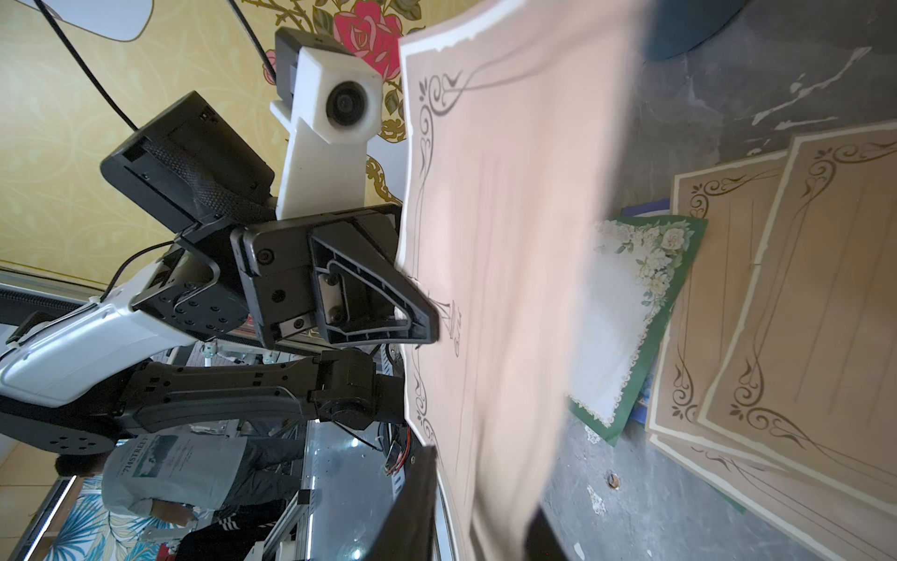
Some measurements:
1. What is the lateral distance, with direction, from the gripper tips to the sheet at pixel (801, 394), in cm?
right: 17.7
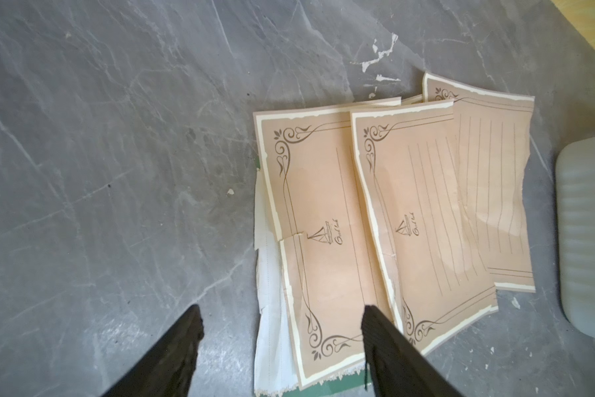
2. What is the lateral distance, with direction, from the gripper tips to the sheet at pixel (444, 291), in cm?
right: 14.2
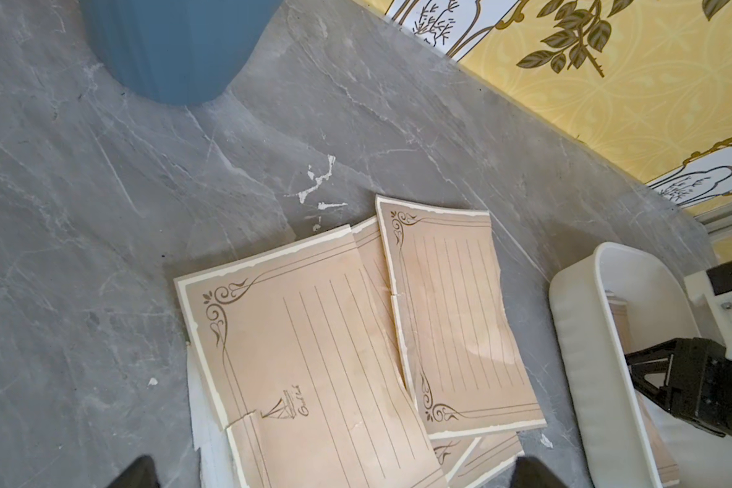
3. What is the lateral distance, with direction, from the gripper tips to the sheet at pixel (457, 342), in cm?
right: 10.4
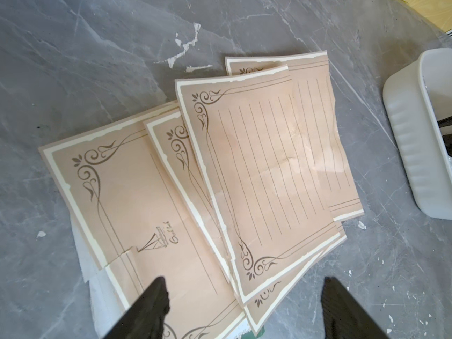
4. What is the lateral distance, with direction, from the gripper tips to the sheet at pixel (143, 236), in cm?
left: 7.6
